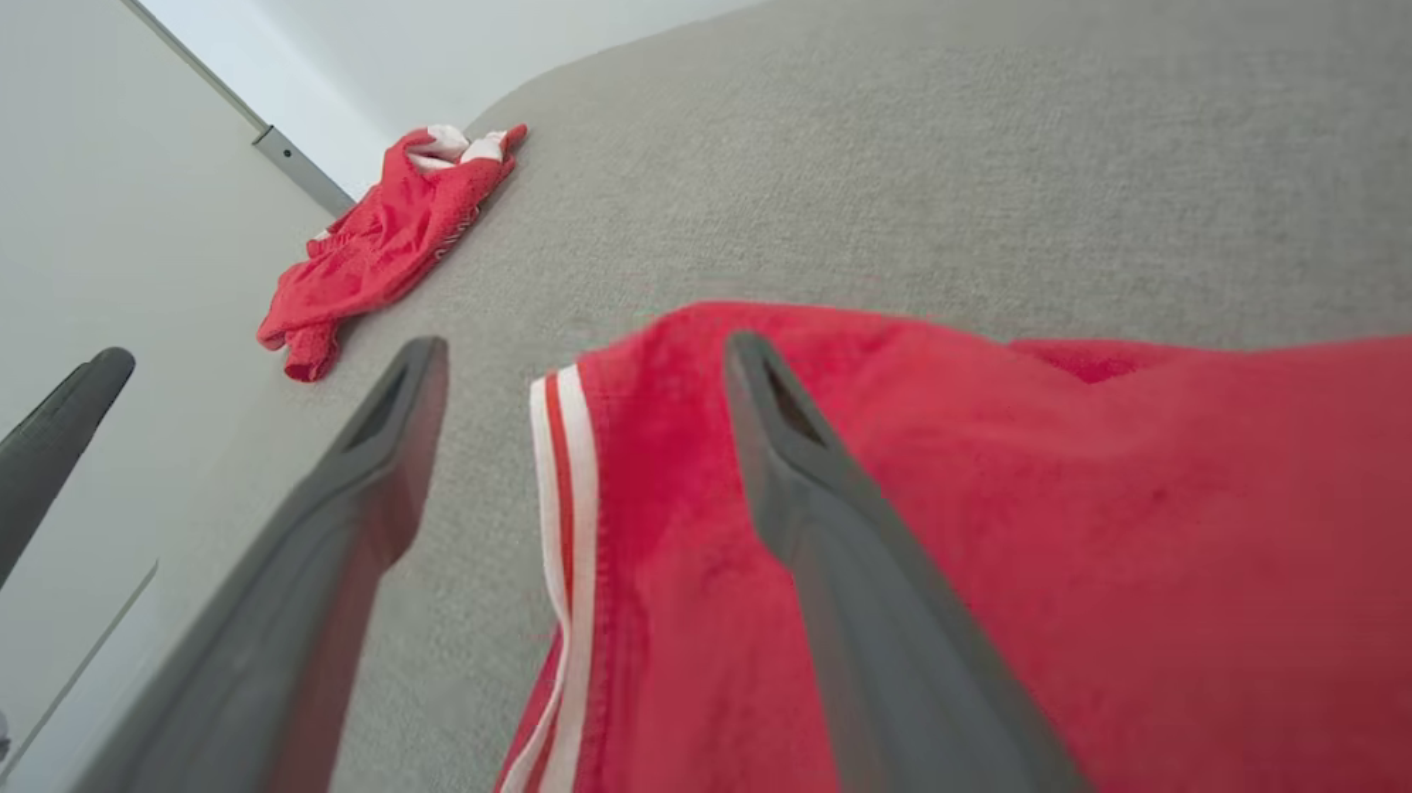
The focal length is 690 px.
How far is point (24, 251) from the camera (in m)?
0.884
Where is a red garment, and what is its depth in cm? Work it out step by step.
Location: (378, 249)
Opposite edges: (289, 347), (469, 141)
Span in the image = √((469 - 289)² + (347 - 141)²) = 274 px
Real span ≈ 17.1 cm
Depth = focal length × real span / span in the image = 690 × 17.1 / 274 = 43.1 cm
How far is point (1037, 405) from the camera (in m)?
0.127
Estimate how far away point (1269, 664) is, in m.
0.086
